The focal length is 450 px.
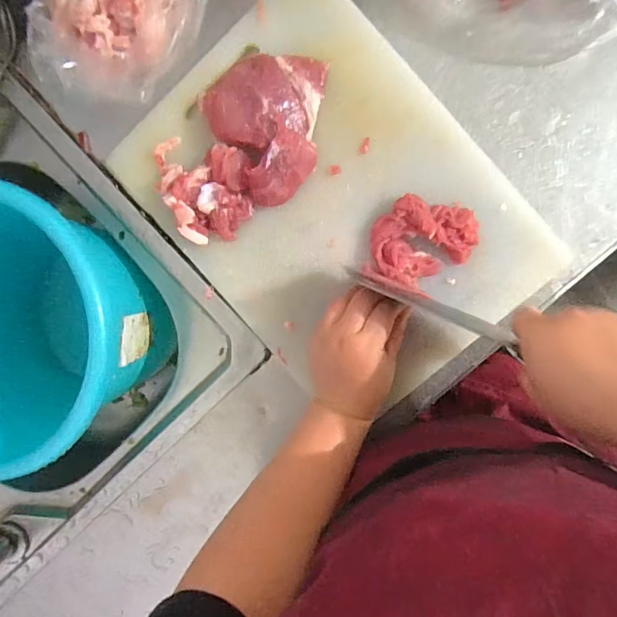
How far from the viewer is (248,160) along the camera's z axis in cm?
42.3

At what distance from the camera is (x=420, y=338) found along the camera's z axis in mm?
436

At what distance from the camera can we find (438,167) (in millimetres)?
423

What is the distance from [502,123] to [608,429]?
29.3 cm

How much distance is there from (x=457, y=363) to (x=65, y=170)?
0.466 meters

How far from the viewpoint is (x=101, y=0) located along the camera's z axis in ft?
1.380

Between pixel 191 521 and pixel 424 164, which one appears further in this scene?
pixel 191 521

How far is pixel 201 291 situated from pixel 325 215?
152 millimetres

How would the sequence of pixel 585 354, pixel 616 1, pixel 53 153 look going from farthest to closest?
pixel 53 153 > pixel 616 1 > pixel 585 354

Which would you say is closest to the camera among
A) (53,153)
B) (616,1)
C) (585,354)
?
(585,354)

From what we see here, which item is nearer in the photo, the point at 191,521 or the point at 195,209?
the point at 195,209

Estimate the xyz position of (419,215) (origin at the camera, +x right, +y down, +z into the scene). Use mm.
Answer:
(102, -86, 412)

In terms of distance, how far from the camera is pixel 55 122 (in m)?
0.465

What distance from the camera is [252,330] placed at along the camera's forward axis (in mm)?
460

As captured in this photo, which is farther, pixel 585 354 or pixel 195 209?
pixel 195 209

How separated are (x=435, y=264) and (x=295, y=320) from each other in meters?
0.148

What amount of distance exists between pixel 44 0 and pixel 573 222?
1.805 ft

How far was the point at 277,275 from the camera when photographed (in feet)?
1.475

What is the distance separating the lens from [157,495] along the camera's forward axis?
502 mm

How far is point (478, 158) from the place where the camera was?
0.414m

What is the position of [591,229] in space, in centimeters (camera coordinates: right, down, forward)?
(26.9, -7.5, 42.5)

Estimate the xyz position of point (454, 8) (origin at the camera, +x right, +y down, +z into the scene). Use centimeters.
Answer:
(13.2, -27.2, 40.5)

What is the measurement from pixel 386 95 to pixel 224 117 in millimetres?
152
